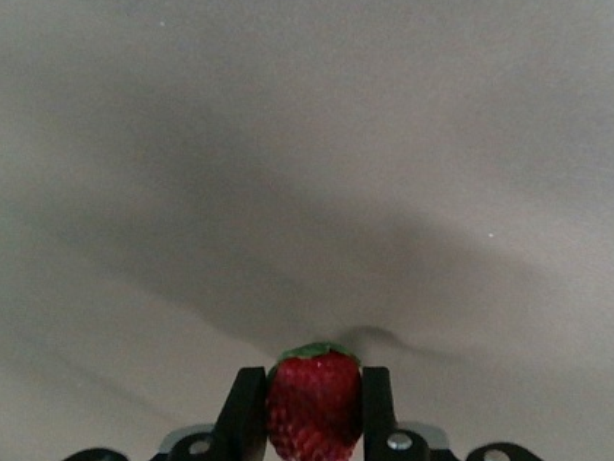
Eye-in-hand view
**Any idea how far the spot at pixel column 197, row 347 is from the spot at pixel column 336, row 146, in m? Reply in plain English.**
Straight-line distance, the spot at pixel column 197, row 347 to the spot at pixel column 336, row 146: 0.093m.

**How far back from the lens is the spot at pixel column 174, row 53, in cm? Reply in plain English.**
In camera coordinates, the spot at pixel column 174, row 53 has a depth of 15.7cm.

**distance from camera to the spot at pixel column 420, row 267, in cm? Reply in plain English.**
The z-distance from the camera to the spot at pixel column 420, row 267 is 16.1cm.

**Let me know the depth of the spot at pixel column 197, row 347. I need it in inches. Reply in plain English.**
From where the picture was taken, the spot at pixel column 197, row 347 is about 8.0in away.

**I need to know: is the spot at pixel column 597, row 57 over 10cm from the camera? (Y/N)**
Y

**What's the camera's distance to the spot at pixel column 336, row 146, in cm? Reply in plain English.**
Looking through the camera, the spot at pixel column 336, row 146 is about 15.3cm away.

